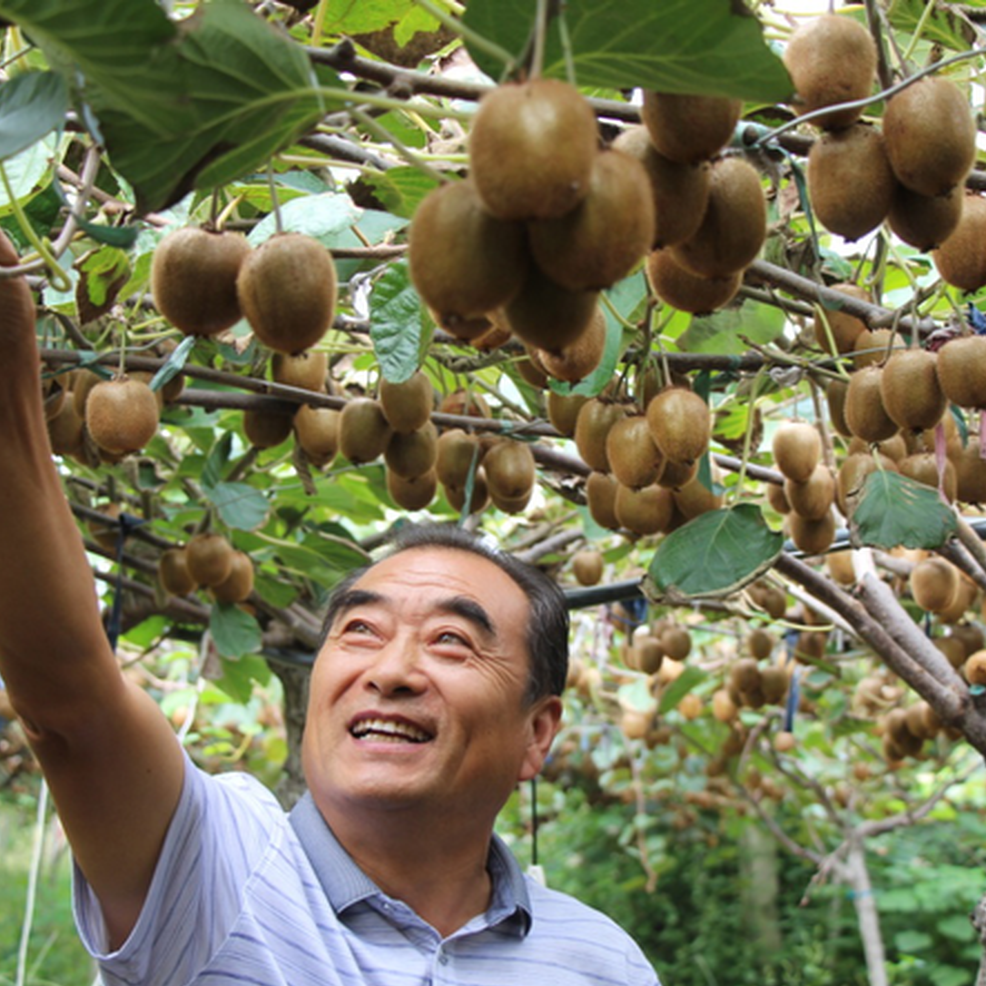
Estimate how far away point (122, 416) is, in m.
1.53
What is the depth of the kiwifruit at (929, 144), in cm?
84.4
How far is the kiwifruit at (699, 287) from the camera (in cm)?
91.8
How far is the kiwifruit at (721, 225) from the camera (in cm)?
81.3
